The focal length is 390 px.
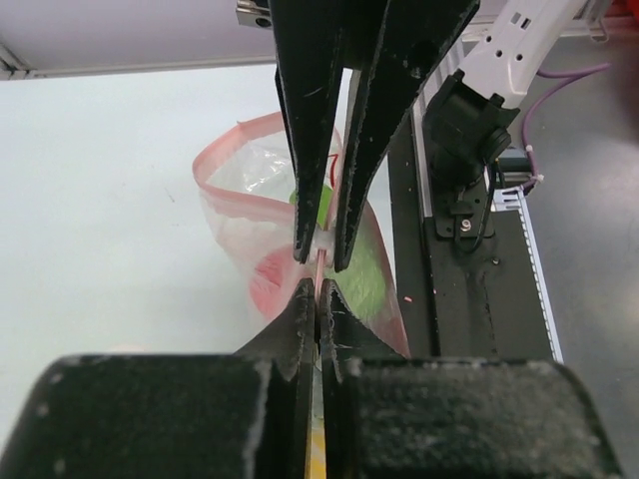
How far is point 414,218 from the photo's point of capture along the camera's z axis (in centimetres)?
51.4

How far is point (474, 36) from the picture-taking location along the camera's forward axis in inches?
24.78

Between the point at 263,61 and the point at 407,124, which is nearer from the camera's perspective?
the point at 407,124

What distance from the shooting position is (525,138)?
0.532 metres

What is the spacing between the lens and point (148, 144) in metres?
0.593

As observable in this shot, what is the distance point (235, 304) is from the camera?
47.3cm

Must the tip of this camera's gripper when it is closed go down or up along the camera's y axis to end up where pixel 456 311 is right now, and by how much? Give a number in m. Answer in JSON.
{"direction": "down", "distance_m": 0.061}

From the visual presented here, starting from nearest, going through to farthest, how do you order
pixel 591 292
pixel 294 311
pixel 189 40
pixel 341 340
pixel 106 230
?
pixel 341 340 < pixel 294 311 < pixel 591 292 < pixel 106 230 < pixel 189 40

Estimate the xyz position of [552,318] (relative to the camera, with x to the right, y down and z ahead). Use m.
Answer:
(0.256, 0.085, 0.431)

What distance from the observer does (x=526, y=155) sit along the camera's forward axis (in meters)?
0.519

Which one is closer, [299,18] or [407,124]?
[299,18]

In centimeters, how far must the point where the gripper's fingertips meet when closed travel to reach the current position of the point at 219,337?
34.3

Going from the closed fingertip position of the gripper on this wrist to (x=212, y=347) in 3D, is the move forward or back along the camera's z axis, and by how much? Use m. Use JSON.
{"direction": "forward", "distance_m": 0.302}

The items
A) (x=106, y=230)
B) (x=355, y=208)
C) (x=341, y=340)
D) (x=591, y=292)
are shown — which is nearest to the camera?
(x=341, y=340)

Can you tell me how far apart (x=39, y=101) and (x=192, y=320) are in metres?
0.496

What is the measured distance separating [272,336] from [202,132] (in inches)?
22.26

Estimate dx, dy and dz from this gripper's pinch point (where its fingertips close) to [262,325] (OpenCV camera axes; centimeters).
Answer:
(-7.0, 8.0, 31.0)

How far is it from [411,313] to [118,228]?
40.6 cm

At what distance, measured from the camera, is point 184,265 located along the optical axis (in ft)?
1.641

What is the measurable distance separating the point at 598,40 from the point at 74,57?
910 millimetres

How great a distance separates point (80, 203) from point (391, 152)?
45.3 centimetres

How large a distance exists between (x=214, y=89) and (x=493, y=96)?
44.3cm

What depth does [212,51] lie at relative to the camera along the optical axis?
71.2cm

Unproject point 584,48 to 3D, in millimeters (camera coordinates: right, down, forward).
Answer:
(407, -302, 601)

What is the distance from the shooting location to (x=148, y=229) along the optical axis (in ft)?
1.732

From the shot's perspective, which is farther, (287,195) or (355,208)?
(287,195)

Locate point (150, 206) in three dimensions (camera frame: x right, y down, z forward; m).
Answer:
(-0.242, -0.051, 0.544)
